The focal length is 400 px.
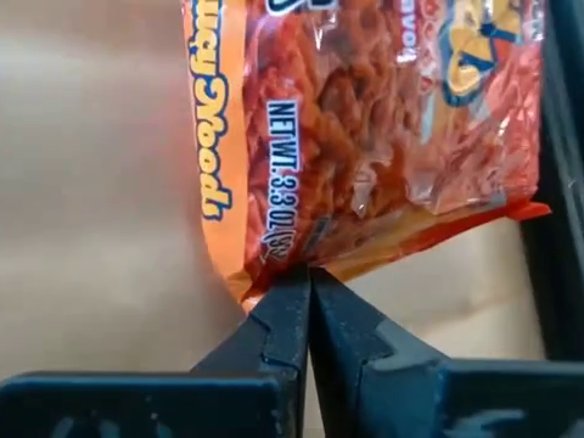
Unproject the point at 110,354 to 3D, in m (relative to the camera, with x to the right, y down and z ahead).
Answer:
(-0.035, 0.026, 0.072)

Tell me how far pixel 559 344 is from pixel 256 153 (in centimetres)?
15.7

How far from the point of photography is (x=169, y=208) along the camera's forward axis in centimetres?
8.6

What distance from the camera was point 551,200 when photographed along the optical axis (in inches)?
6.69

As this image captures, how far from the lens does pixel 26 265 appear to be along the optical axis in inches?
2.62

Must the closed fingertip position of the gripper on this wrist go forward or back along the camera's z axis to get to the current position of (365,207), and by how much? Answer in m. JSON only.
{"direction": "back", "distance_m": 0.024}

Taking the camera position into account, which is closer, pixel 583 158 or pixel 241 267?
pixel 241 267

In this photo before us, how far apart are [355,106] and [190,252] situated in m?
0.045

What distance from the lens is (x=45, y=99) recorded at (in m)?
0.075

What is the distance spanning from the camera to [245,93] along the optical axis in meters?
0.075

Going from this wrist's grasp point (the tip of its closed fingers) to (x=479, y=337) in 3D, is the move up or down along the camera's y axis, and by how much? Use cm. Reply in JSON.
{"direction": "down", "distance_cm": 2.2}

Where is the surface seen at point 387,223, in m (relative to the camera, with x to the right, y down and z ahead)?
(0.021, 0.001, 0.091)

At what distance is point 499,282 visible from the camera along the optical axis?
0.151m

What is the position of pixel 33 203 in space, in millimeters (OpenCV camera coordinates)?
(-50, -3, 72)

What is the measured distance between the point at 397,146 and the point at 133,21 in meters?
0.065

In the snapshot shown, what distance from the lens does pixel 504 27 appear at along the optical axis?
89 millimetres

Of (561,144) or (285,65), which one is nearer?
(285,65)

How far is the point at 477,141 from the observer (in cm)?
9.2

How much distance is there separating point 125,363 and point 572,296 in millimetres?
169

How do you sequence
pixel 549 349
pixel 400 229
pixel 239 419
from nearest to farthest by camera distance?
pixel 239 419 → pixel 400 229 → pixel 549 349

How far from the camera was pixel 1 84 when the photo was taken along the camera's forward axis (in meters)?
0.071

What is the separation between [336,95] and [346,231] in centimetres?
2.9

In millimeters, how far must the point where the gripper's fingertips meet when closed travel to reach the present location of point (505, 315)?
88

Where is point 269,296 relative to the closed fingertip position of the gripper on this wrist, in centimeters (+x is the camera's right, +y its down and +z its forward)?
(-0.7, -0.2, -2.6)

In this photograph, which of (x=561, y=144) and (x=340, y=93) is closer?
(x=340, y=93)

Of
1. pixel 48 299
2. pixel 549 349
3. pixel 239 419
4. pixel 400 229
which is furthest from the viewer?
pixel 549 349

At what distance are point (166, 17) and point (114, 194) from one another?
44mm
